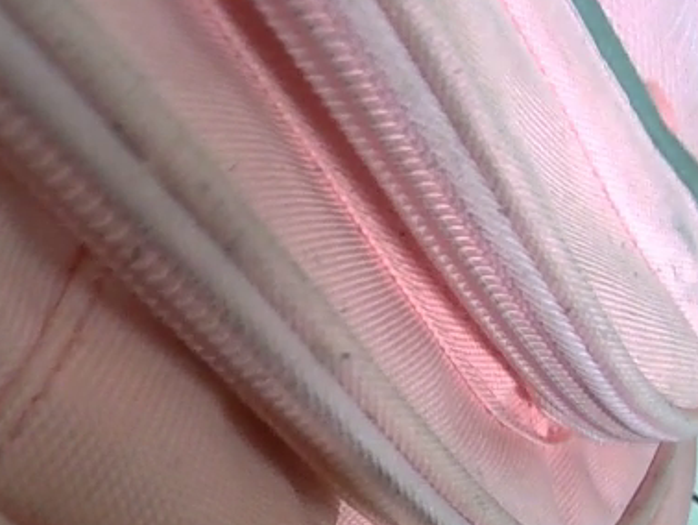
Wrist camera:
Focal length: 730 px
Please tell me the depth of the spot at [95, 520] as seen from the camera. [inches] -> About 2.4in
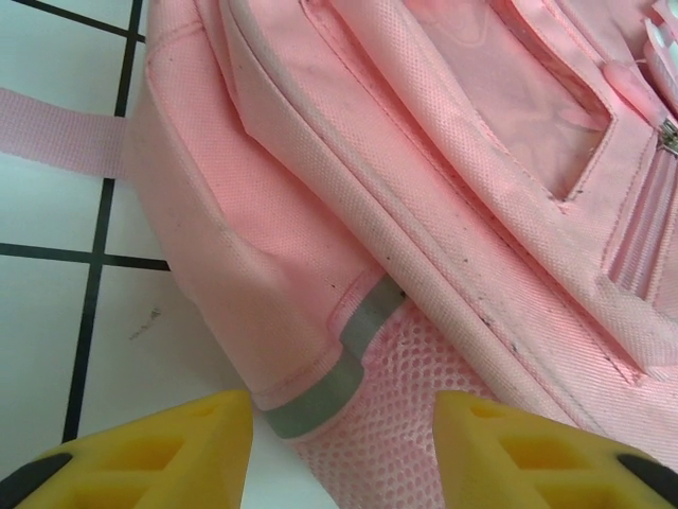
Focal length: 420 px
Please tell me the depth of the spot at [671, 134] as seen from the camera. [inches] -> About 6.2in
